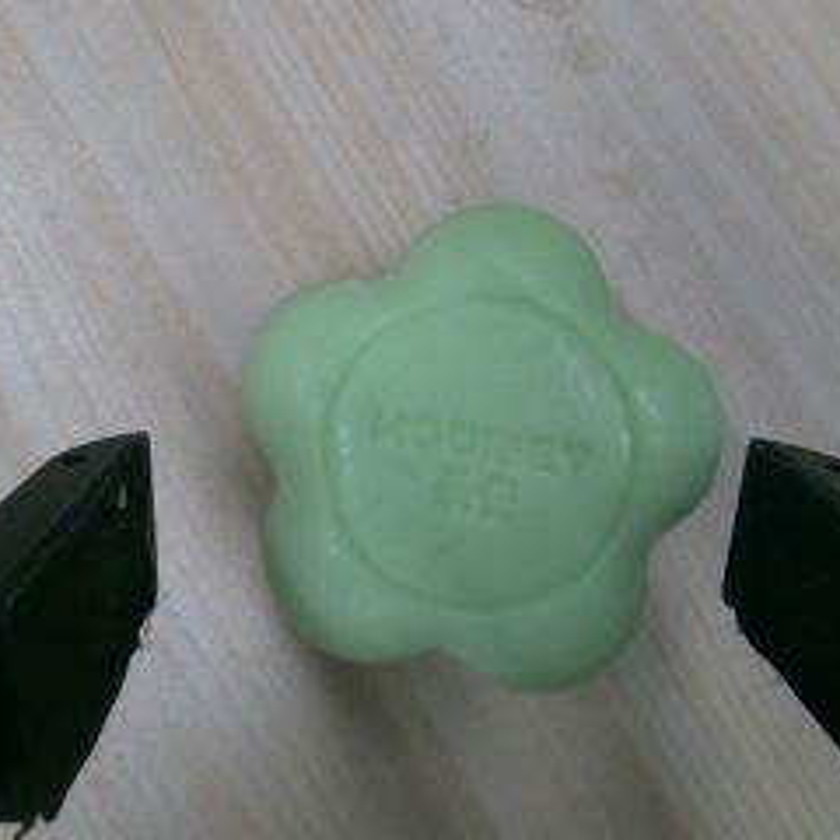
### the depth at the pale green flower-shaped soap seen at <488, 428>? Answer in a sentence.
The pale green flower-shaped soap seen at <488, 428> has a depth from the camera of 0.096 metres.

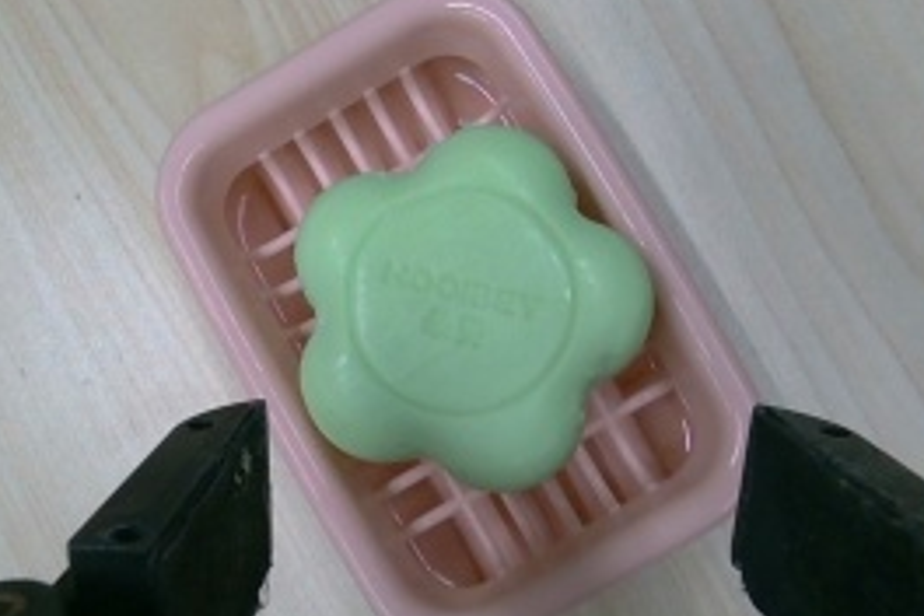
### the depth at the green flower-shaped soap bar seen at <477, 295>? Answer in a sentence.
The green flower-shaped soap bar seen at <477, 295> has a depth from the camera of 0.126 metres.

